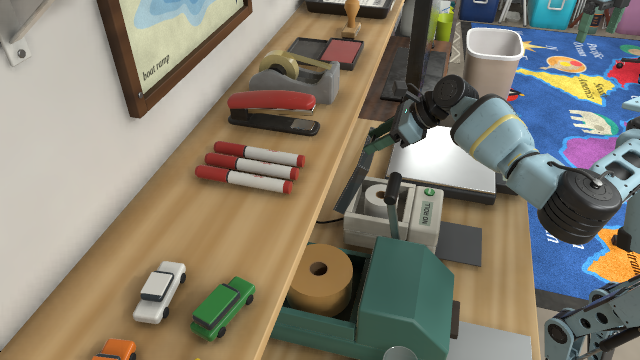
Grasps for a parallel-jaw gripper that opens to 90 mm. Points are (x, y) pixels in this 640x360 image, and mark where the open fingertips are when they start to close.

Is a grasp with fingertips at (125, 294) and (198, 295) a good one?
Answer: Yes

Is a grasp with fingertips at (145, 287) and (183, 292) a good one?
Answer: Yes

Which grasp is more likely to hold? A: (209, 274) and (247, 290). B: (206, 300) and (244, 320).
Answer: B

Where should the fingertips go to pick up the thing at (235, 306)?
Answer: [[189, 340], [256, 284]]

